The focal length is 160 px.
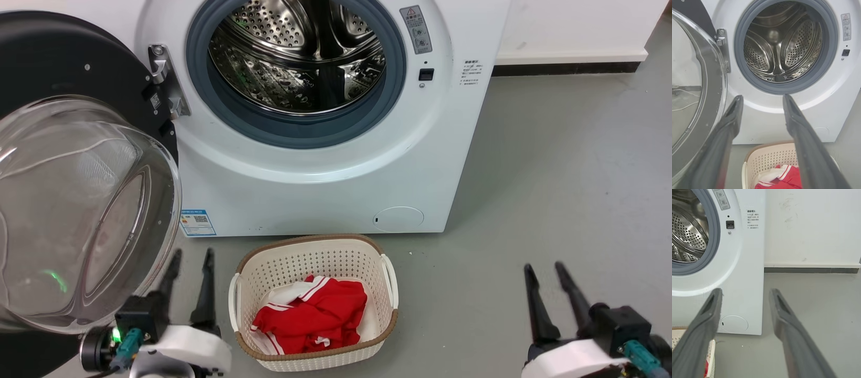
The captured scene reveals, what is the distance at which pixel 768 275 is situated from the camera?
114.0 centimetres

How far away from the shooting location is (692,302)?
55.6 centimetres

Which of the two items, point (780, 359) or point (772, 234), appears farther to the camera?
point (772, 234)

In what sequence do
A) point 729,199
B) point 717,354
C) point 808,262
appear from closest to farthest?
point 729,199, point 717,354, point 808,262

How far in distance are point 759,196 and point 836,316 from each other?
692mm

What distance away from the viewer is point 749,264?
47.5 cm

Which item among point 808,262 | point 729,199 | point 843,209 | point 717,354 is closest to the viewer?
point 729,199

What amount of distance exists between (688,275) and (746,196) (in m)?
0.319

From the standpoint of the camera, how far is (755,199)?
378 mm

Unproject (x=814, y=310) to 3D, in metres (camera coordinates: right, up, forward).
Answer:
(0.244, -0.143, 0.858)

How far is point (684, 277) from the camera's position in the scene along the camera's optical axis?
51.4 centimetres

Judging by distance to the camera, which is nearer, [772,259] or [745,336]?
[745,336]

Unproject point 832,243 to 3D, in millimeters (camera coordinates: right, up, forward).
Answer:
(412, 256, 1063)

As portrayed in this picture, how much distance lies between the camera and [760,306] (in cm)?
57.2

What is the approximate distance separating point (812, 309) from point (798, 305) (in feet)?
0.235

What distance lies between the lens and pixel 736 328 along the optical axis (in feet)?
2.101

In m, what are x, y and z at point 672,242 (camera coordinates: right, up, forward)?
(-0.470, 0.209, 0.726)

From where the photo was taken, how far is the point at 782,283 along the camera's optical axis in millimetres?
1063

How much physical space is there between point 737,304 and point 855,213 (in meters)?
0.887

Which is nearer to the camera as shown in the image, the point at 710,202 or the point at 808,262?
the point at 710,202

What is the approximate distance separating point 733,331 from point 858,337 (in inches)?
21.38

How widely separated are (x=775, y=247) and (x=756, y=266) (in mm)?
616

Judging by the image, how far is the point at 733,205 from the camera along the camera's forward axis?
398 millimetres
